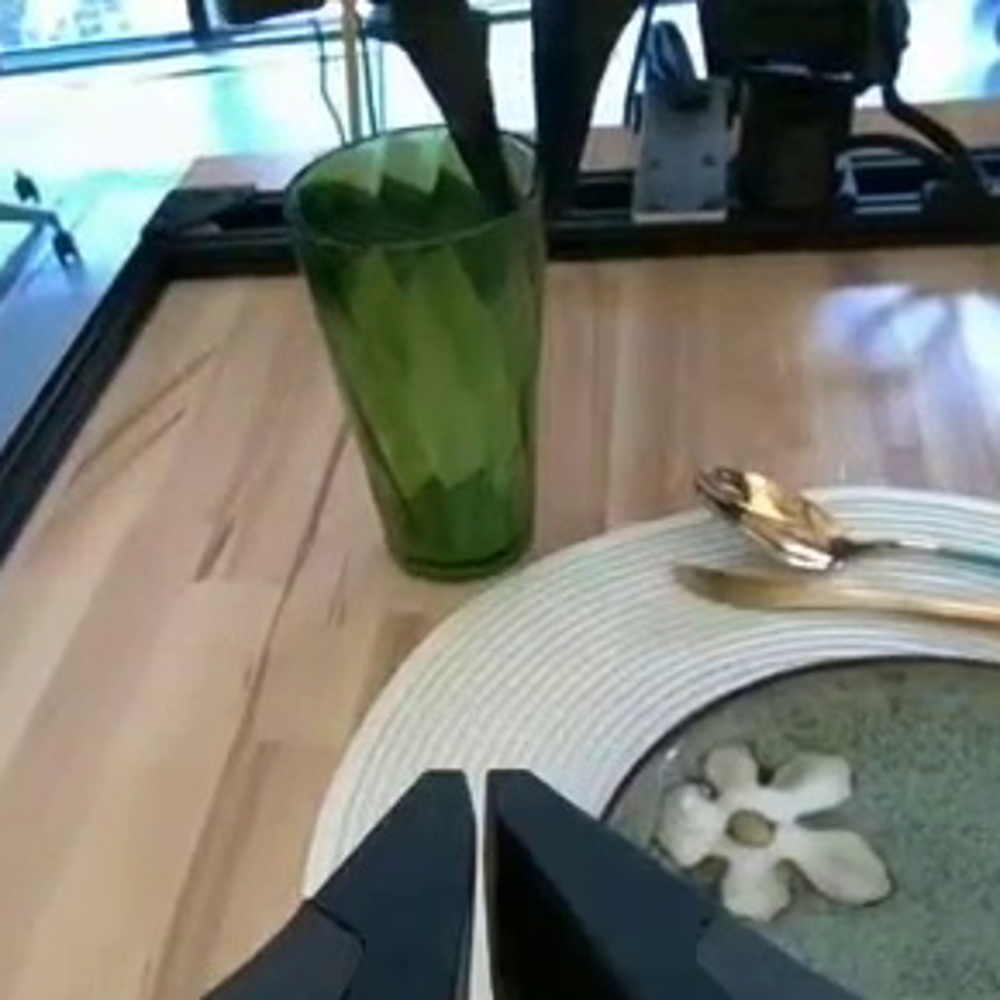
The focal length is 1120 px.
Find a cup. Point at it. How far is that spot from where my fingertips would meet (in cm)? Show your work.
Where the fingertips would meet: pixel (479, 827), depth ≈ 11.0 cm
Cup: pixel (422, 267), depth ≈ 35.5 cm
Ahead = object depth - fingertip depth = 35.5 - 11.0 = 24.5 cm
Right of the fingertips ≈ 0.5 cm
Down from the fingertips ≈ -13.5 cm
Distance = √(ahead² + right² + down²) = √(24.5² + 0.5² + (-13.5)²) = 28.0 cm
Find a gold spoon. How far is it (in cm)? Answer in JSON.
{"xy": [784, 518], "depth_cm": 42.6}
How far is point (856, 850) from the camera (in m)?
0.337
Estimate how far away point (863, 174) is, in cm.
61.9
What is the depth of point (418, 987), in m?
0.063
